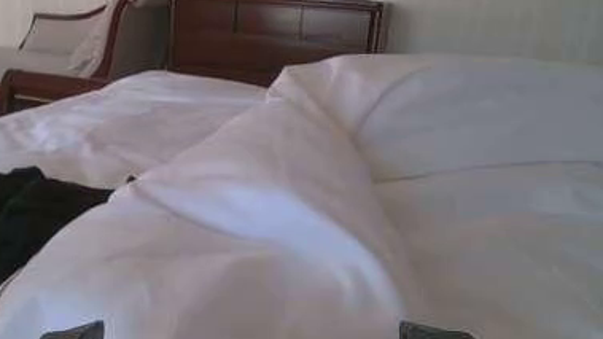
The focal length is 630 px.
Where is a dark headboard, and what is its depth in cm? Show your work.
Position in the image: (233, 34)
Edges: (170, 32), (383, 43)
Size in the image = √((383 − 170)² + (43 − 32)²) = 213 px
Actual size ≈ 115.2 cm
Distance from the camera = focal length × actual size ÷ size in the image = 630 × 115.2 ÷ 213 = 340.7 cm
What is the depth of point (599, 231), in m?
0.506
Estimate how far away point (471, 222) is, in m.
0.492
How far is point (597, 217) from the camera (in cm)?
51.7
